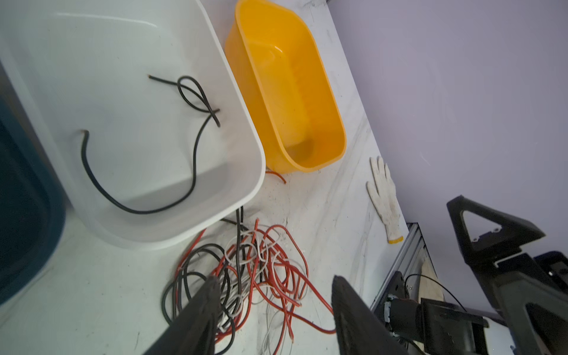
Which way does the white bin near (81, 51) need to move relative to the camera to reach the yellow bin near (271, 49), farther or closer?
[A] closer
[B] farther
B
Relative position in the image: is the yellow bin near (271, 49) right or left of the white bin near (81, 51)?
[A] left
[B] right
B
